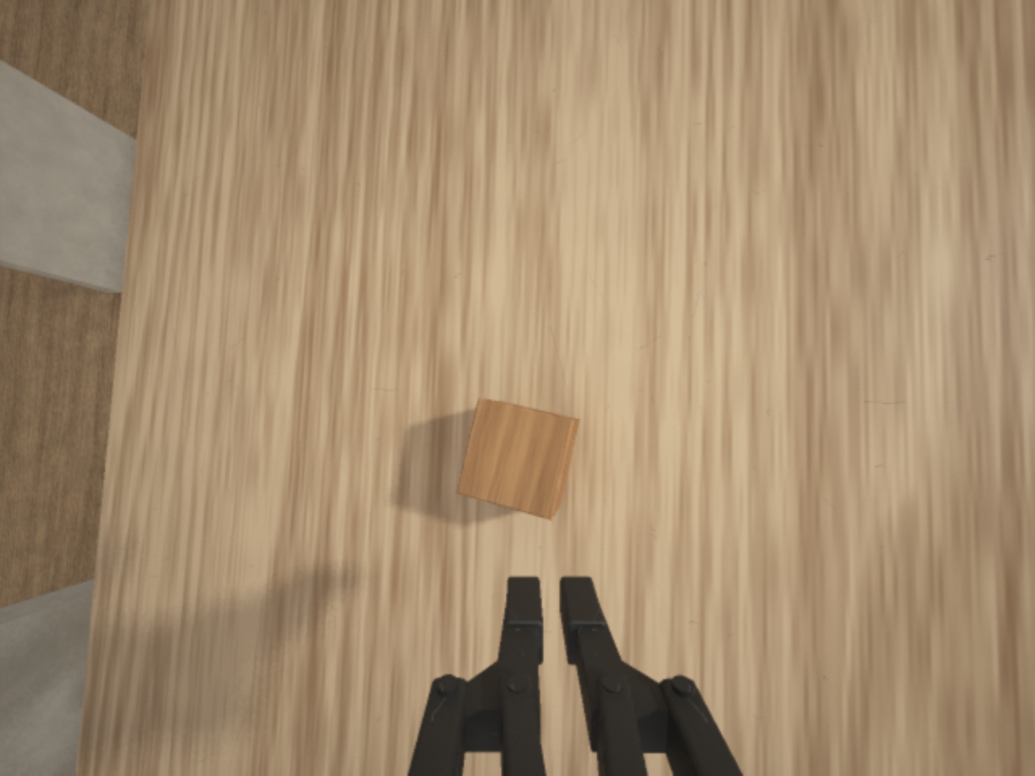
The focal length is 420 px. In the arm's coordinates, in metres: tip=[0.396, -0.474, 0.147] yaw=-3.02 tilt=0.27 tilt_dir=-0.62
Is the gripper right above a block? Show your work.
Block: pixel (518, 458)
Where the gripper would land: (575, 513)
Gap right in the image ≈ -0.025 m
Gap up in the image ≈ 0.036 m
Image right, in the arm's axes = (cos(yaw), sin(yaw)) = (cos(-3.02), sin(-3.02)) = (-0.993, -0.121)
Image up, in the arm's axes = (-sin(yaw), cos(yaw)) = (0.121, -0.993)
Move = gap right * image right + gap up * image up = -0.025 * (-0.993, -0.121) + 0.036 * (0.121, -0.993) = (0.029, -0.033) m
New position = tip + move = (0.396, -0.474) + (0.029, -0.033) = (0.425, -0.507) m
Distance to move = sqrt(0.029^2 + (-0.033)^2) = 0.044 m
Lined up (within 0.02 m)? 0.044 >= 0.02, so no
